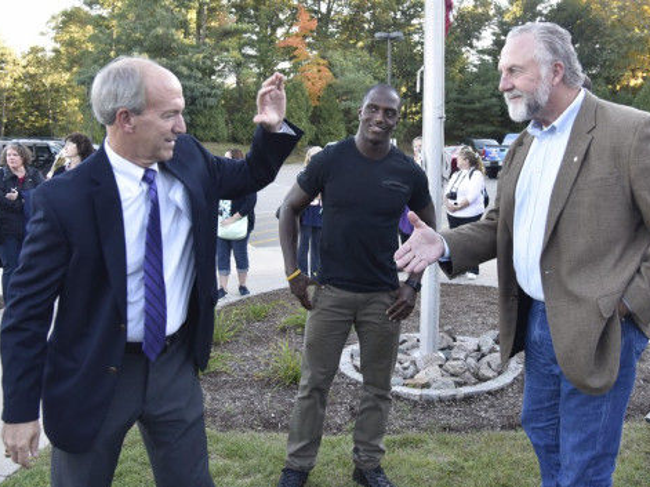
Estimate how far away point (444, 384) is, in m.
5.125
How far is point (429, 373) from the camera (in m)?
5.281
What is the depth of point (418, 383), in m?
5.180
